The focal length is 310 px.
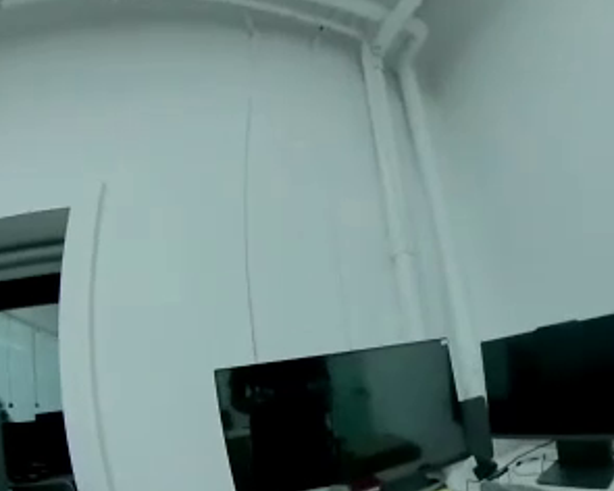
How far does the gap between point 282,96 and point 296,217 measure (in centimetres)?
58.0

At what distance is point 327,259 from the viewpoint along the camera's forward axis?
1.106 metres

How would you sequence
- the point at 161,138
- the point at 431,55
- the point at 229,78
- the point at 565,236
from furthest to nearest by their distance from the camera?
the point at 431,55 → the point at 229,78 → the point at 161,138 → the point at 565,236

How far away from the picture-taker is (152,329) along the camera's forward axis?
900 millimetres

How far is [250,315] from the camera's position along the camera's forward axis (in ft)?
3.185

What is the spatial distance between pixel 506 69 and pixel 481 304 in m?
1.111

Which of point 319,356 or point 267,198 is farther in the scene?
point 267,198

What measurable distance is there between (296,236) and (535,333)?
82.7 cm

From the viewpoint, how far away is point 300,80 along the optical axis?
1.457 metres

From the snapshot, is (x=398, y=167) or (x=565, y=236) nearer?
(x=565, y=236)

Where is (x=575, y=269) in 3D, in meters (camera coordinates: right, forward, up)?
(0.871, 0.796, -0.027)

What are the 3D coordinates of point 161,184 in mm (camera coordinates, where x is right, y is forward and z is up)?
(-479, 1099, 211)

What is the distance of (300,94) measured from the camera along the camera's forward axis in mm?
1413

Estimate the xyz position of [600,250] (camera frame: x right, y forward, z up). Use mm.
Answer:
(898, 720, 46)

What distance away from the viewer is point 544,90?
102.6cm

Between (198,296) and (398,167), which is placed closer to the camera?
(198,296)

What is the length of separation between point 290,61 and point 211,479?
165.6 centimetres

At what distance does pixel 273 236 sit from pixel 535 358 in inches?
35.73

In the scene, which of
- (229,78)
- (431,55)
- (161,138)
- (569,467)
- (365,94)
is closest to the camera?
(569,467)

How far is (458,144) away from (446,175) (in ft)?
0.644

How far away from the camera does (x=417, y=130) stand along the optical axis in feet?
4.688

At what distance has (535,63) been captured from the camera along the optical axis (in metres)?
1.082

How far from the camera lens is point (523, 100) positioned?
1124 mm
